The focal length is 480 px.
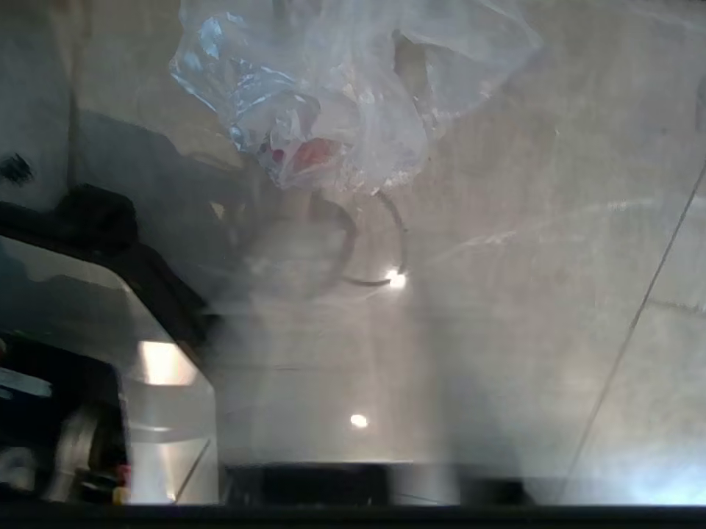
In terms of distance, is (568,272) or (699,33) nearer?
(699,33)

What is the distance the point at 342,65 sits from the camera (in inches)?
24.09

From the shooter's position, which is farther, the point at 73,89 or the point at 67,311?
the point at 73,89

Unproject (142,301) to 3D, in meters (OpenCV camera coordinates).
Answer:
(-0.193, 0.034, 0.423)

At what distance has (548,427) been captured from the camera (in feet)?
2.532

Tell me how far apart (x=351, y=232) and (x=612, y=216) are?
36.1 centimetres

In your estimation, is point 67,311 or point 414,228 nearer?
point 67,311

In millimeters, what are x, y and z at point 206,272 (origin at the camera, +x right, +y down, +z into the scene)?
(-218, 13, 693)

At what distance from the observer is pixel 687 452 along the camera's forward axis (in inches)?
30.62

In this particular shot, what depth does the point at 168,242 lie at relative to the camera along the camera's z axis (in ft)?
2.211

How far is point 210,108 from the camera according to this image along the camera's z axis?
0.615 metres

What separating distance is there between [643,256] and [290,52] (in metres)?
0.561

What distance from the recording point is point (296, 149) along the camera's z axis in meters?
0.661

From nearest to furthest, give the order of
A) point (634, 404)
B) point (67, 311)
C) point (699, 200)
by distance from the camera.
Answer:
point (67, 311)
point (699, 200)
point (634, 404)

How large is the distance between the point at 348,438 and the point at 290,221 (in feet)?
1.223

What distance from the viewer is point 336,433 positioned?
30.92 inches

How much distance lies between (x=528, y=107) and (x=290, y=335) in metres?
0.467

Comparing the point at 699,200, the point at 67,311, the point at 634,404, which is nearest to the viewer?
the point at 67,311

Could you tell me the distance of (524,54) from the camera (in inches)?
24.23

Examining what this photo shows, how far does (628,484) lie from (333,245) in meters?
0.620

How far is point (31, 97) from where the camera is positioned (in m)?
0.610

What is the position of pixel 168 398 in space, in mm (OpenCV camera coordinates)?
(-184, 134, 462)

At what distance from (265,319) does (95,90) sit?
399 mm
